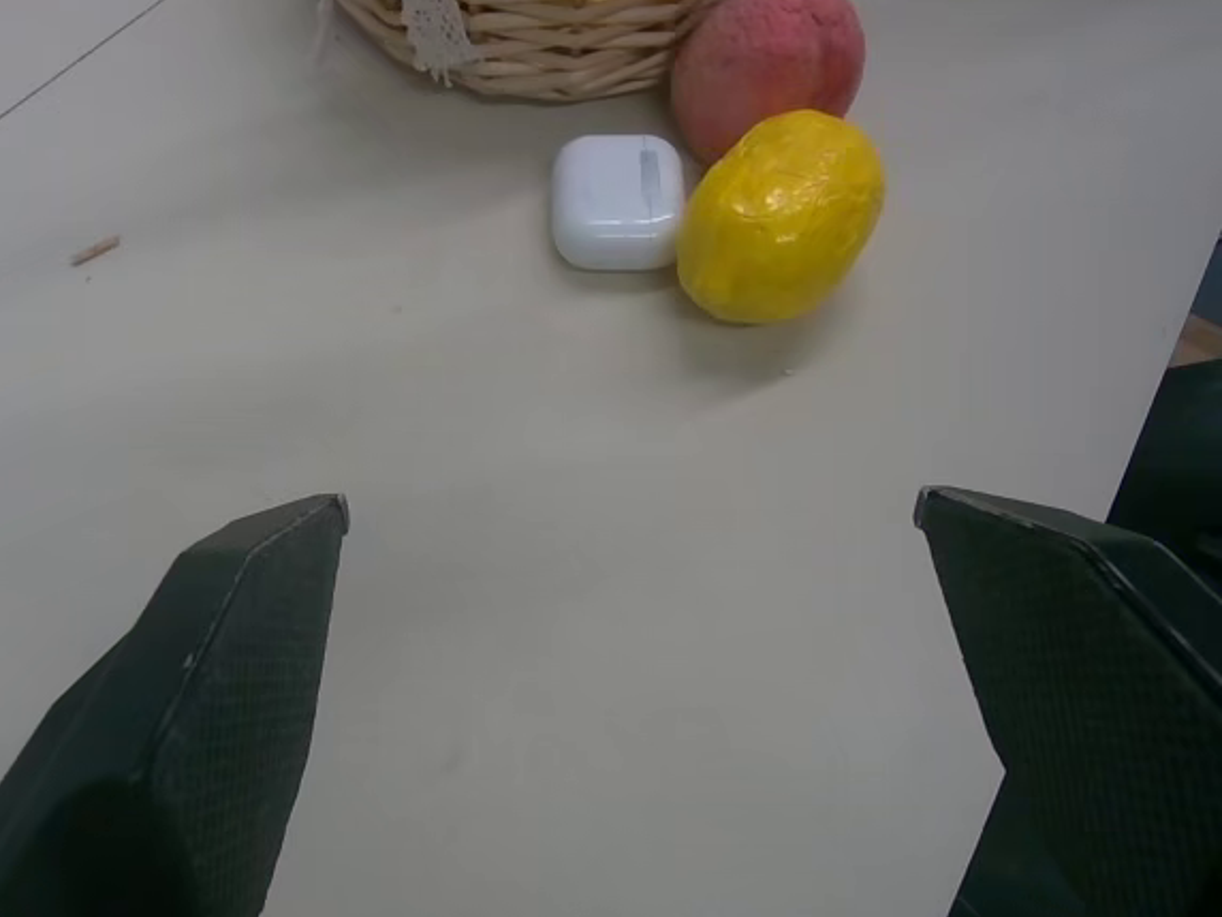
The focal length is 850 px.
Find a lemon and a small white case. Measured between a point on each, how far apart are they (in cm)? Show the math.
Lemon: pixel (782, 214), depth ≈ 23.4 cm
Small white case: pixel (616, 182), depth ≈ 27.9 cm
Difference in the image plane ≈ 4.8 cm
Depth difference = 27.9 − 23.4 = 4.5 cm
Distance = √(difference in the image plane² + depth difference²) = √(4.8² + 4.5²) = 6.6 cm
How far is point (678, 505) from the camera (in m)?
0.239
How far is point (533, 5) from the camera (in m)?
0.281
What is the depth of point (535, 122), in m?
0.316
